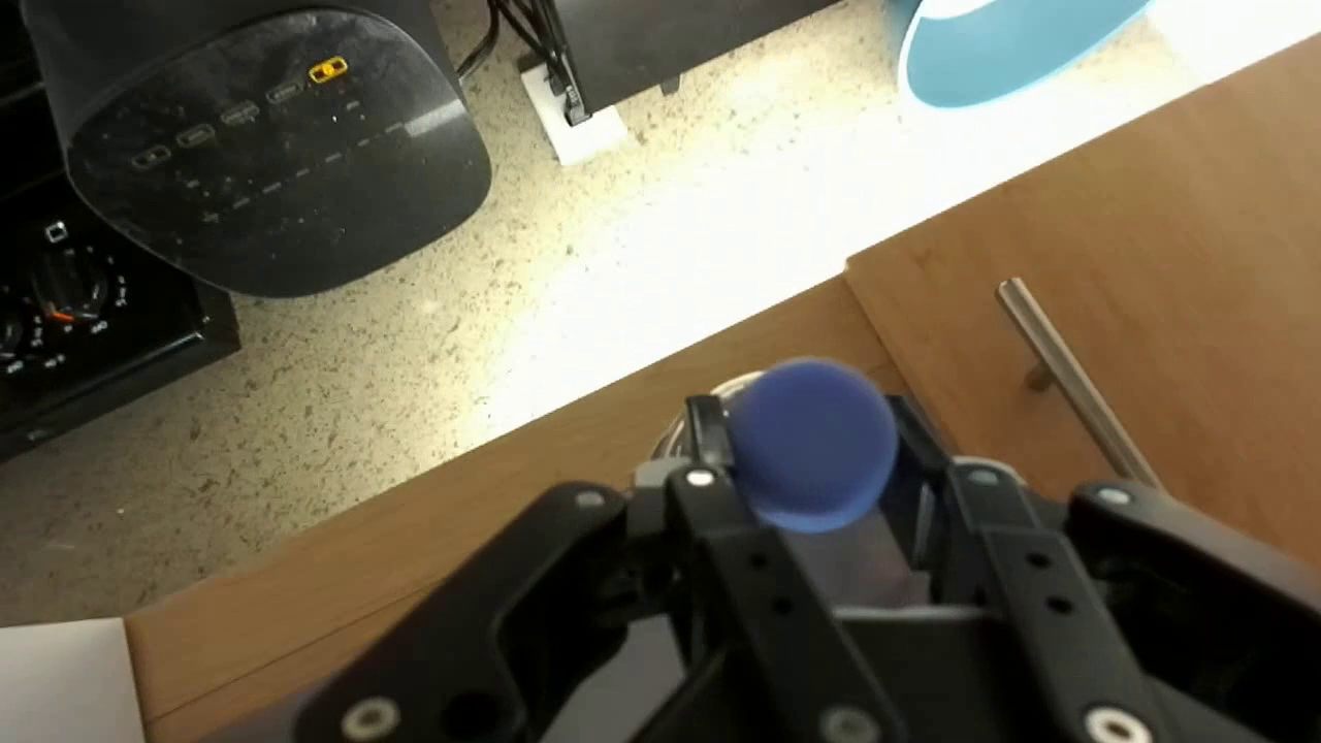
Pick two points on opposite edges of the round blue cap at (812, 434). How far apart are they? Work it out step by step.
True size ≈ 3.5 cm
Opposite edges: (802, 359), (826, 529)
Size in pixels = √((826 - 802)² + (529 - 359)²) = 172 px
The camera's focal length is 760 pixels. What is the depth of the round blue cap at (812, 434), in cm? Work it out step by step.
Depth = focal length × true size / size in pixels = 760 × 3.5 / 172 = 15.5 cm
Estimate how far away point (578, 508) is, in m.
0.115
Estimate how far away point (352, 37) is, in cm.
48.3
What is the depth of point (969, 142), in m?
0.698
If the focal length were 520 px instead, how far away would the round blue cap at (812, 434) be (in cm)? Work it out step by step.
Depth = focal length × true size / size in pixels = 520 × 3.5 / 172 = 10.6 cm
